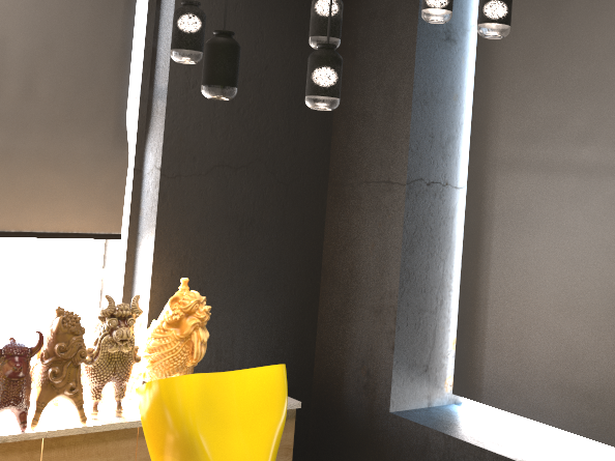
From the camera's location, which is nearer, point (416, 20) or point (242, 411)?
point (242, 411)

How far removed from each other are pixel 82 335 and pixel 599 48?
2805mm

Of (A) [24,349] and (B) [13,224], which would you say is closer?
(A) [24,349]

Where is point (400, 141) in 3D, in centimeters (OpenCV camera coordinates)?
(50, -48, 494)

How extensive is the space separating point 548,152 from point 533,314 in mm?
832

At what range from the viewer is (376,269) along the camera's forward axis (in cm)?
508

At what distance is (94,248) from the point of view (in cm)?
517

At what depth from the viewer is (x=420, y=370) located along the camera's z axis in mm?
5087

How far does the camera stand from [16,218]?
4595mm

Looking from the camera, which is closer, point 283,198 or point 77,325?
point 77,325

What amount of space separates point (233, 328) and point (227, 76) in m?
2.38

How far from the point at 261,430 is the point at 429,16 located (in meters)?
31.3

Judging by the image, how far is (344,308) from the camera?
5.30 metres

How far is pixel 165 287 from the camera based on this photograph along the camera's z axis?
16.0 feet

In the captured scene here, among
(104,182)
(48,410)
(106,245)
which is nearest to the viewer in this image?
(48,410)

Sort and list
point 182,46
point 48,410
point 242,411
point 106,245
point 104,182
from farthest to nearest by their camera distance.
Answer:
point 106,245 → point 104,182 → point 48,410 → point 242,411 → point 182,46

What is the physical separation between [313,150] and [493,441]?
74.8 inches

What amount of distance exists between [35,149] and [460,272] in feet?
7.84

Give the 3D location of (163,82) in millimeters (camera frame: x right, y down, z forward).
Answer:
(-763, -781, 4803)

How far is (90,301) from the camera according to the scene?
5181 mm

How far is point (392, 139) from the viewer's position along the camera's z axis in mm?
4992

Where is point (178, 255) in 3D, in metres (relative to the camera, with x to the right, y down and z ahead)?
(-0.68, 0.13, 4.90)

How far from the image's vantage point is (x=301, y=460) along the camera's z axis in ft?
18.1
